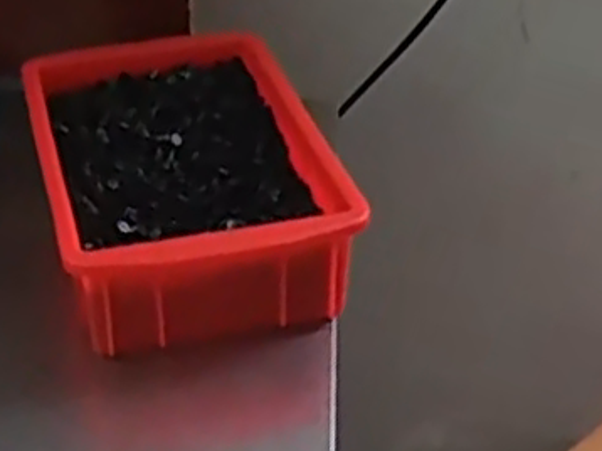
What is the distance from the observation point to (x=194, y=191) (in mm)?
520

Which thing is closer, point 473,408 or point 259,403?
point 259,403

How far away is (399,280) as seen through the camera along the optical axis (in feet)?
3.040

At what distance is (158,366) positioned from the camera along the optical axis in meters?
0.466

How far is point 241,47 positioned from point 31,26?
15.1cm

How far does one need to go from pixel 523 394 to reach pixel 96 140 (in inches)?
21.78

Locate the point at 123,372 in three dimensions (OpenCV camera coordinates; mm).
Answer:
(-80, 66, 461)

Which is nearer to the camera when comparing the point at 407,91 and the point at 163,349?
the point at 163,349

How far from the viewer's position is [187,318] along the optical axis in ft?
1.529

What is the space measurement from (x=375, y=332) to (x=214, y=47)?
0.414 meters

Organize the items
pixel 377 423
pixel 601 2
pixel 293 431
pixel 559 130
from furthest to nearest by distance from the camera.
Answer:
pixel 377 423, pixel 559 130, pixel 601 2, pixel 293 431

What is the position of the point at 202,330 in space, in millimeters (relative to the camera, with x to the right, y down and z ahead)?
(-45, 48, 471)

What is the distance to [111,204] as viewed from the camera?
50.3cm

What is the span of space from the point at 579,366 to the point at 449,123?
0.268m

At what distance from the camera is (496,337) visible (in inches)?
37.32

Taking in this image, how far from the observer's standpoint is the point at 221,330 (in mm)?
475

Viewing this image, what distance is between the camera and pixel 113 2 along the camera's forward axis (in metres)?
0.637

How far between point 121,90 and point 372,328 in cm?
43.3

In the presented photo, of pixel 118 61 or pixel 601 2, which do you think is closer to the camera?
pixel 118 61

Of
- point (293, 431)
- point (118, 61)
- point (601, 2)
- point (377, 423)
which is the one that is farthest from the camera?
point (377, 423)

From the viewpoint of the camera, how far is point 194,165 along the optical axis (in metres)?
0.533

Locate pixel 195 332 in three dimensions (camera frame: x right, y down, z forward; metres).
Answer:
(-0.048, 0.048, 0.471)

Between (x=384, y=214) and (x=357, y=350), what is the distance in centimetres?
12.8
